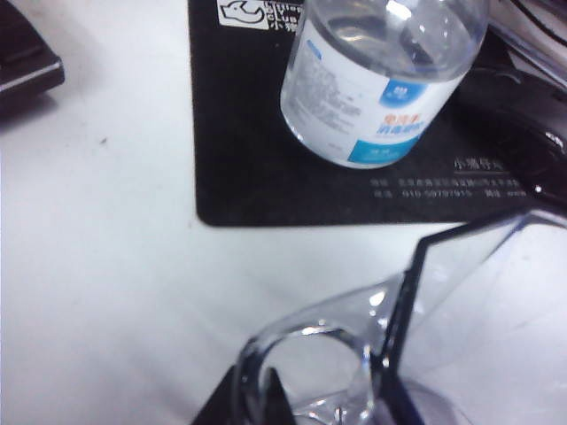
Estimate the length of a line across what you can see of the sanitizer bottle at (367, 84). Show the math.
Actual size ~ 8.7 cm
Edges: (283, 84), (458, 84)
Size in pixels = 458 - 283 = 175 px
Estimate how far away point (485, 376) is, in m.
0.174
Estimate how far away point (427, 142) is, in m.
0.248
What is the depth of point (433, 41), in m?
0.166
